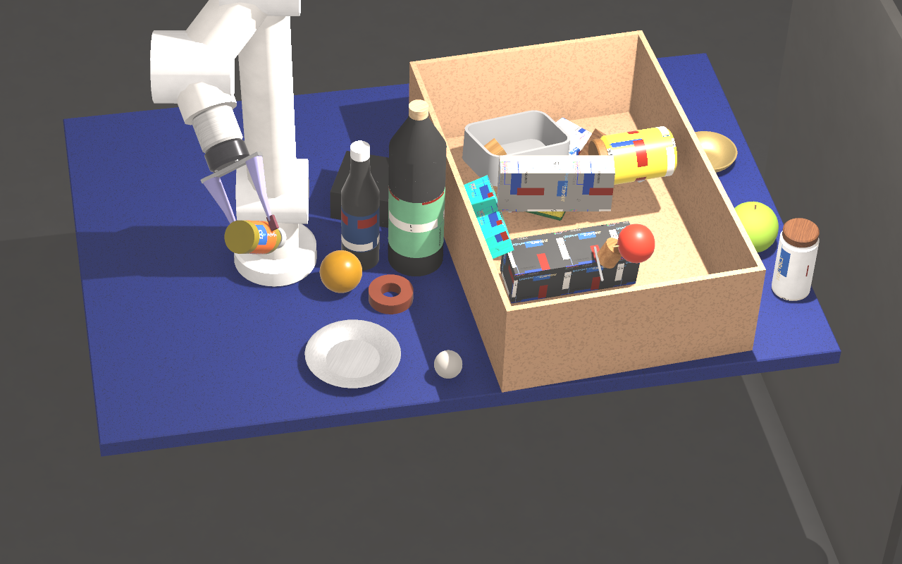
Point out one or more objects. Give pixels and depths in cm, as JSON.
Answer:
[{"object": "jar", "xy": [795, 259], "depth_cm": 343.9}, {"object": "bottle", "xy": [416, 194], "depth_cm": 340.7}]

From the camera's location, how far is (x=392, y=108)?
382.7 centimetres

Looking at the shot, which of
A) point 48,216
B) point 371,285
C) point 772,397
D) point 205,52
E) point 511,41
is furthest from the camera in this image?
point 511,41

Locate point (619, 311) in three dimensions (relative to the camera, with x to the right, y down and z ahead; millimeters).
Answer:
(248, 44, 3290)

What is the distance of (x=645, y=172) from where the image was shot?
353.4 centimetres

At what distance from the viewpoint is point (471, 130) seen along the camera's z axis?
11.988 feet

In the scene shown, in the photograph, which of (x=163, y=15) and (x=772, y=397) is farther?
(x=163, y=15)

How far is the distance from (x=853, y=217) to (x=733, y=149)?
0.771 ft

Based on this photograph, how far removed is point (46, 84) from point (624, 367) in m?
2.067

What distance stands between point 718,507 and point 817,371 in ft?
1.058

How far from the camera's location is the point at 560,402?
431.8 cm

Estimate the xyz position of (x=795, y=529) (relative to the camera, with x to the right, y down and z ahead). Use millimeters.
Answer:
(634, 456, 4100)

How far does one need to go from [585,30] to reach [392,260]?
1.790 metres

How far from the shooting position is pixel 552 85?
3.748m

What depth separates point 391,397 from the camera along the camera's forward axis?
3333 millimetres

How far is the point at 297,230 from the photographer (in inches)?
137.29

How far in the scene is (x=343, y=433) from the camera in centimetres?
424.4

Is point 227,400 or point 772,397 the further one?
point 772,397
